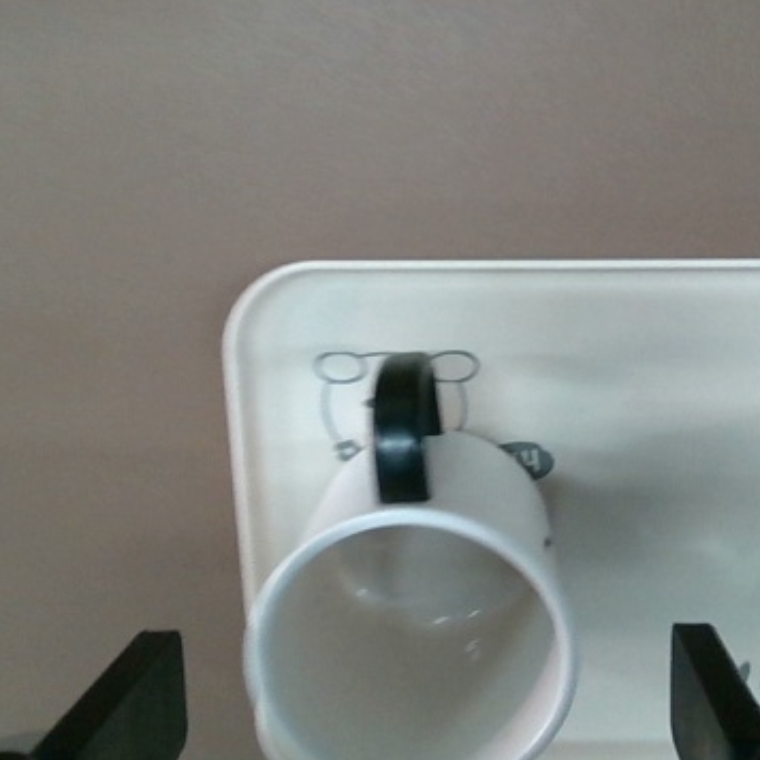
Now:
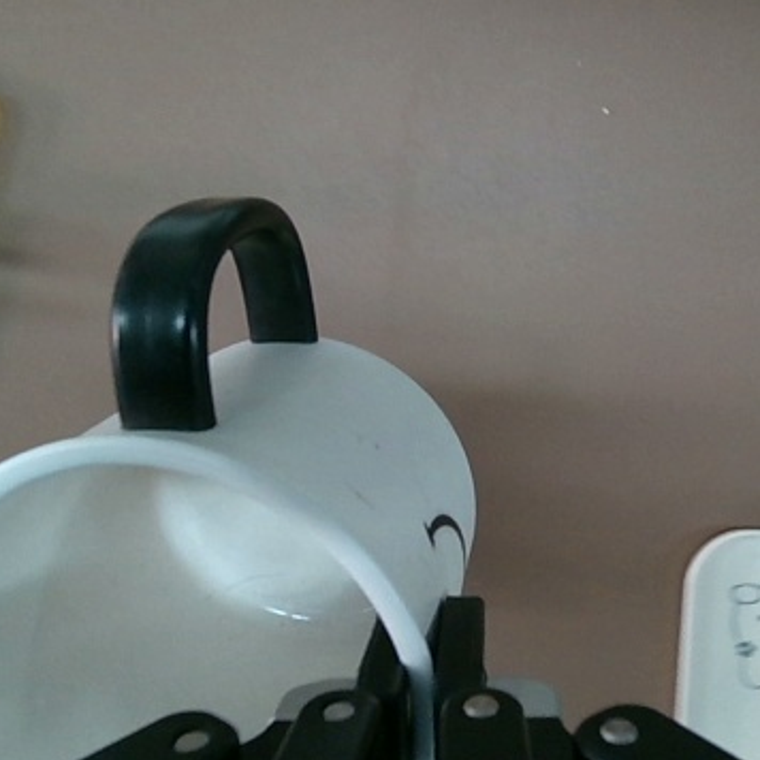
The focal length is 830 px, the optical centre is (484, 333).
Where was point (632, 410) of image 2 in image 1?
[122, 74]
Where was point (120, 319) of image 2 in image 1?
moved
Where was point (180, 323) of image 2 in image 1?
moved
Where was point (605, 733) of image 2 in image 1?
on the gripper
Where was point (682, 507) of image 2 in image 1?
[224, 231]
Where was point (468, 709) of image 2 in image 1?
on the gripper
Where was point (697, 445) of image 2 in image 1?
[235, 129]
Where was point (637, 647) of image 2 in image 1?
[183, 450]
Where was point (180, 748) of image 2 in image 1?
on the gripper
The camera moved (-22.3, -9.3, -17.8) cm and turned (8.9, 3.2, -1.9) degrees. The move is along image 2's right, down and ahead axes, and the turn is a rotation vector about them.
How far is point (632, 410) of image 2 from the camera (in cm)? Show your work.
In image 1: (122, 74)
Lens distortion: small
With the camera's turn undone = (122, 74) rotated by (-8.9, -3.2, 1.9) degrees = (87, 193)
Disparity in x = 87 - 632 = -545 px
Pixels from centre = 87 - 484 = -397 px
Depth = (focal length * move right - pixels from centre * move ahead) / disparity = (830 * (-22.3) - (-397) * (-17.8)) / (-545) = (-18509 - 7066.6) / (-545) = -25575.6 / (-545) = 46.9 cm
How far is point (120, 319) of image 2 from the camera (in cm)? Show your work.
In image 1: it moved, so can't triangulate
Depth ≈ 13.3 cm
